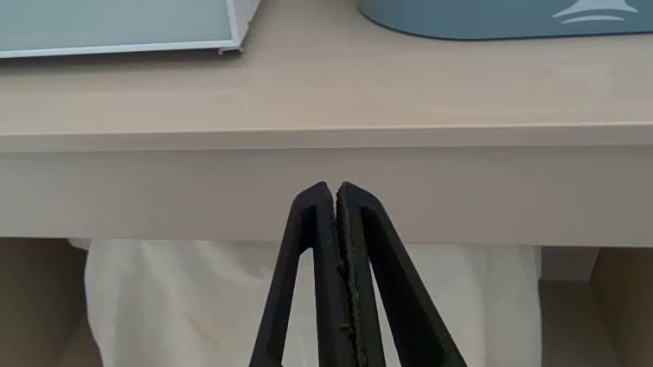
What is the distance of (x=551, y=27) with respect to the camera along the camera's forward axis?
1.416 ft

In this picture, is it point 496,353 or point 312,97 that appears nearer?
point 312,97

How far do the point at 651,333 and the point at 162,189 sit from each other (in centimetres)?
62.1

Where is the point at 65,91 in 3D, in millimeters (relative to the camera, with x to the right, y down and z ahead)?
(-196, -69, 414)

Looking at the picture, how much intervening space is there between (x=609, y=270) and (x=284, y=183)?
2.038ft

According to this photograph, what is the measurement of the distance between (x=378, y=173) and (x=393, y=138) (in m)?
0.030

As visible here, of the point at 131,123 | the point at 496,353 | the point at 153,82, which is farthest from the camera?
the point at 496,353

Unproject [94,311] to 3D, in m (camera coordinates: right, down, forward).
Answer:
(-0.270, 0.147, 0.624)

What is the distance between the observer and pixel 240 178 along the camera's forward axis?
1.258 feet

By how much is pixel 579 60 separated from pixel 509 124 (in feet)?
0.343

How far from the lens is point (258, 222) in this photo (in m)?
0.410

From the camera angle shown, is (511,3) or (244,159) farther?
(511,3)

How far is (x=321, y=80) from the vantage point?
0.407 m

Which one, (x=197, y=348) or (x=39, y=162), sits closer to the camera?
(x=39, y=162)

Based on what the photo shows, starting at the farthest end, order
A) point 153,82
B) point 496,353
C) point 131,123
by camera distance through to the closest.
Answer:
point 496,353 → point 153,82 → point 131,123

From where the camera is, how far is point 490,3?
42.5 cm

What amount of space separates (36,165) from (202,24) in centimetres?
15.7

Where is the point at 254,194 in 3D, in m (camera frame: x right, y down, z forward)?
(-0.051, 0.008, 0.391)

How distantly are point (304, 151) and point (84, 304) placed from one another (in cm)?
67.8

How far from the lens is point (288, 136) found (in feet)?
1.170

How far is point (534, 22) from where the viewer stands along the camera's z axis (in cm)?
43.0

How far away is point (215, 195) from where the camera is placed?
0.395 m

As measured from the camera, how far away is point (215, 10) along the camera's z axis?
0.408 meters
